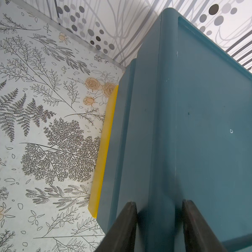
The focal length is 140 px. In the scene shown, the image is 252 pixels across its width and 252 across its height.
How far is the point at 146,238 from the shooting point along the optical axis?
78 mm

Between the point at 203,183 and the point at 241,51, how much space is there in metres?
0.316

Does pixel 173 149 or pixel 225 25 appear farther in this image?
pixel 225 25

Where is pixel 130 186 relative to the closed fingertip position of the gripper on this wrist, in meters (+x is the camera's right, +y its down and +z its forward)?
(-0.017, -0.004, 0.025)

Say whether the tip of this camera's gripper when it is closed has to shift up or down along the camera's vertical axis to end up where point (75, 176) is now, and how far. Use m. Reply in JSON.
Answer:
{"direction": "down", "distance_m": 0.034}

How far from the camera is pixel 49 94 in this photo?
293 millimetres

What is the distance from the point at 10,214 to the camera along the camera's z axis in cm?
24.0

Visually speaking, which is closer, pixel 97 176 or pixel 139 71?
pixel 139 71

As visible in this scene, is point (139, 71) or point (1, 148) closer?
point (139, 71)

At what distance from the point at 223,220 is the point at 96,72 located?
332mm

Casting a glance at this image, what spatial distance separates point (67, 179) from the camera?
0.891 ft

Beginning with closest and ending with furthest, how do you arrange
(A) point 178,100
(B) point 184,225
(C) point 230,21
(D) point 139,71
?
1. (B) point 184,225
2. (A) point 178,100
3. (D) point 139,71
4. (C) point 230,21

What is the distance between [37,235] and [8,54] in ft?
0.901

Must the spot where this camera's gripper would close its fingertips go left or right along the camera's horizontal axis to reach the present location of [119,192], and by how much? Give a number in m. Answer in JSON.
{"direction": "left", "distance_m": 0.027}

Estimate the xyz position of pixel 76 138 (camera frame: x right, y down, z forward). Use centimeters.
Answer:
(-8.9, 2.2, 29.2)

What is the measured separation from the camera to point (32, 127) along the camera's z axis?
273 millimetres

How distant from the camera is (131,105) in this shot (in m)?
0.166

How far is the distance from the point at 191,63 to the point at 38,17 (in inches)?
12.98

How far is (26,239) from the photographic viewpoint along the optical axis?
0.238 metres

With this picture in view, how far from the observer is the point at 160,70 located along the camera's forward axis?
0.384ft

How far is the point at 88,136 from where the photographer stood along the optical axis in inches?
11.84

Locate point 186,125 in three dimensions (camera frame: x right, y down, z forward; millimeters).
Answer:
(51, 0, 112)

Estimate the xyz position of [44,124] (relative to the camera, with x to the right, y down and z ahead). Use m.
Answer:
(-0.135, -0.002, 0.279)

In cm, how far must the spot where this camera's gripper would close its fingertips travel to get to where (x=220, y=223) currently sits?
6.1

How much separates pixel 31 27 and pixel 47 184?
0.884 ft

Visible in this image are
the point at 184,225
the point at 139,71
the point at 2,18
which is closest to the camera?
the point at 184,225

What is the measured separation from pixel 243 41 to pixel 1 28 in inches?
17.51
